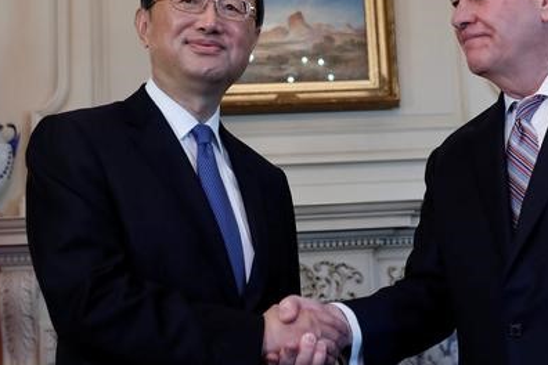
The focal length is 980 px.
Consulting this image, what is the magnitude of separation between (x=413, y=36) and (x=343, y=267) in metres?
1.22

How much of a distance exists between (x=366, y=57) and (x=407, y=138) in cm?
45

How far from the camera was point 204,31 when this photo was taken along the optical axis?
2.20 metres

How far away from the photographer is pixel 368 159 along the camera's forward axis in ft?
15.3

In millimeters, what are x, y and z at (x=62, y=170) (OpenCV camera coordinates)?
(-426, -25, 2009)

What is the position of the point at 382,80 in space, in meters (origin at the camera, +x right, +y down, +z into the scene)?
(0.53, -0.50, 4.72)

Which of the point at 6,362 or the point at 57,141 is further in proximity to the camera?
the point at 6,362

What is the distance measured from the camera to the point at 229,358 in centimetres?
183

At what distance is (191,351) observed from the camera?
71.4 inches

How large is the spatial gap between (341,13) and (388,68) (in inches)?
14.5

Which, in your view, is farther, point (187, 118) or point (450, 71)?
point (450, 71)

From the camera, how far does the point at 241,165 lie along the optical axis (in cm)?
224

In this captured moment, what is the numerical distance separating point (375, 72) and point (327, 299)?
113cm

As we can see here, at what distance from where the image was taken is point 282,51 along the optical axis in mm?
4729

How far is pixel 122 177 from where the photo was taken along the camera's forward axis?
201 cm

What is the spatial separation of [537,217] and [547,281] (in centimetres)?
12

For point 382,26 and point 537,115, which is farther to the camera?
point 382,26

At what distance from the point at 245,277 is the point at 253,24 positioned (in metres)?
0.62

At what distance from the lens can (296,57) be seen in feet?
15.5

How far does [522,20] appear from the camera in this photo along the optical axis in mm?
2026

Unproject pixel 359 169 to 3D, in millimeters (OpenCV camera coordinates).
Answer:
(412, -64, 4703)
